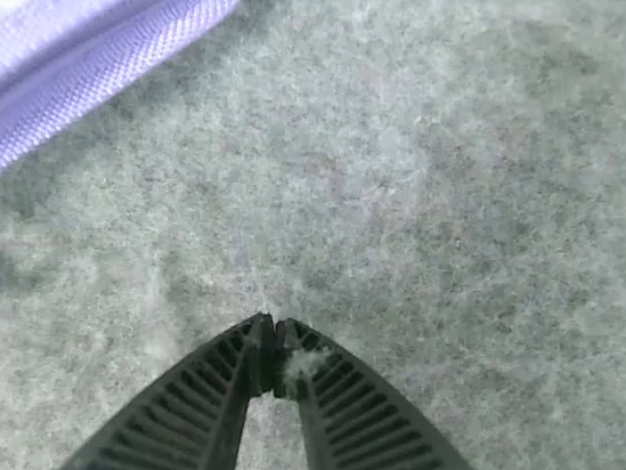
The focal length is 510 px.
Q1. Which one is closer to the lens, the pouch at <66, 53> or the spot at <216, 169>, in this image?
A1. The pouch at <66, 53>

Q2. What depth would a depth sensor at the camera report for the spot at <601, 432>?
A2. 13.2 centimetres

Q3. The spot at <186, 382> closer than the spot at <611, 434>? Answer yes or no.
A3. Yes

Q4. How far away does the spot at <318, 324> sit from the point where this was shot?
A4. 14.0 centimetres

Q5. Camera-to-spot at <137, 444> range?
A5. 8.6 centimetres

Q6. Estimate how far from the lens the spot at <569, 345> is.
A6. 13.6 centimetres

